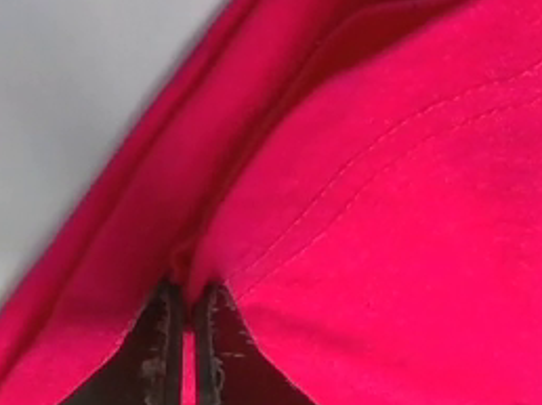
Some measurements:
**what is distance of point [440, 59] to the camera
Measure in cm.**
13.4cm

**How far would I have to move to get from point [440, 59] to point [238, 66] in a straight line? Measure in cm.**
3.2cm

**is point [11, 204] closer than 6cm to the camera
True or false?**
false

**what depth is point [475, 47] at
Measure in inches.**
5.3in

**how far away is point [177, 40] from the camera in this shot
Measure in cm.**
12.7cm

